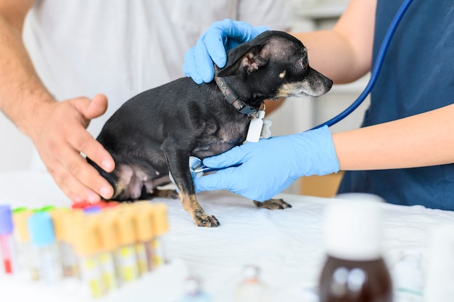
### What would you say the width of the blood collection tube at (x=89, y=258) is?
0.5 inches.

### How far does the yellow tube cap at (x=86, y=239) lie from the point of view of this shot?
18.8 inches.

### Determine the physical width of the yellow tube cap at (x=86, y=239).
0.7 inches.

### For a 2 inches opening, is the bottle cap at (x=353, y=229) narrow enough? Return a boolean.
True

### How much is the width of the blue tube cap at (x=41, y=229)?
0.7 inches.

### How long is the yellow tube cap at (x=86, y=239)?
1.0 inches.

